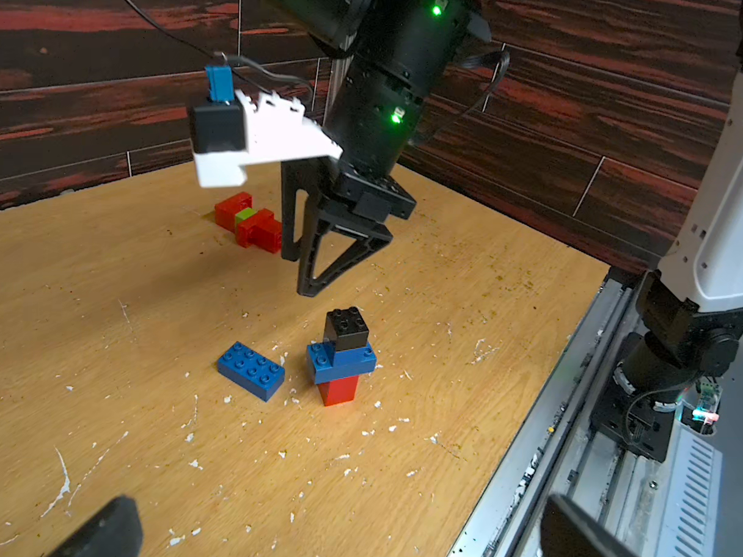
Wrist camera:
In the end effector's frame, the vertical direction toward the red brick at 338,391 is down.
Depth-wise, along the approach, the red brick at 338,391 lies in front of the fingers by 0.259 m.
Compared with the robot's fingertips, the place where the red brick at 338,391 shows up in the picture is higher.
